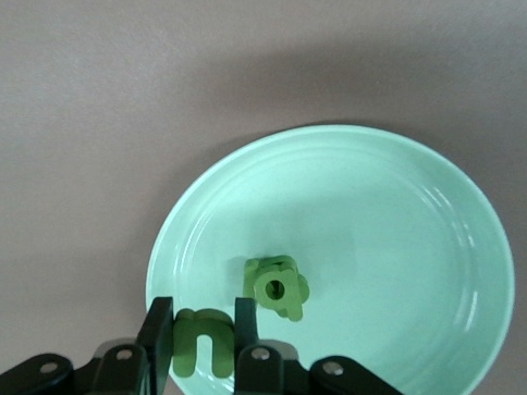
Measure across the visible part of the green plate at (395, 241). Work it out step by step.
Actual size ≈ 18.5 cm
Opposite edges: (190, 186), (511, 313)
Size in the image = √((511 − 190)² + (313 − 186)²) = 345 px
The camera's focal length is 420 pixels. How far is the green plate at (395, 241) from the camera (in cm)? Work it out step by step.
Distance from the camera = focal length × actual size / size in the image = 420 × 18.5 / 345 = 22.5 cm
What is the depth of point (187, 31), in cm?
22.6
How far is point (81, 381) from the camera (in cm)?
11.2
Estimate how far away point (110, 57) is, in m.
0.231
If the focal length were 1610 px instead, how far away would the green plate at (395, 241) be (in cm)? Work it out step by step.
Distance from the camera = focal length × actual size / size in the image = 1610 × 18.5 / 345 = 86.3 cm
